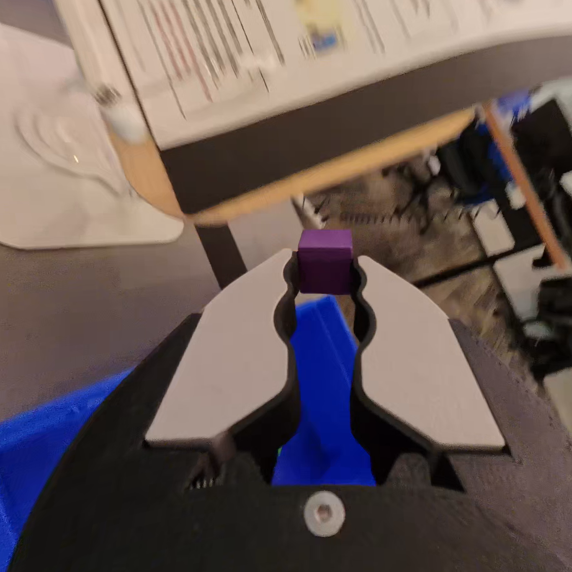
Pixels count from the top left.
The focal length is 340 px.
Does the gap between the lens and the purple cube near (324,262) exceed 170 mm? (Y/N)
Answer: N.
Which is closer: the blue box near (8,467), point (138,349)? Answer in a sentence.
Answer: Between the blue box near (8,467) and point (138,349), the one closer to the camera is the blue box near (8,467).
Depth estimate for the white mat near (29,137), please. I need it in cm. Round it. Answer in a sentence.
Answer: Seen from the camera, the white mat near (29,137) lies at a depth of 32 cm.
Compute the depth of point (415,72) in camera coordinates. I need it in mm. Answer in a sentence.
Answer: Point (415,72) has a depth from the camera of 199 mm.
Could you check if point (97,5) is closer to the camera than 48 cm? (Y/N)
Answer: Y.
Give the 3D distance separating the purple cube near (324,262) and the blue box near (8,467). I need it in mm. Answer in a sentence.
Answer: The real-world distance between the purple cube near (324,262) and the blue box near (8,467) is approximately 269 mm.
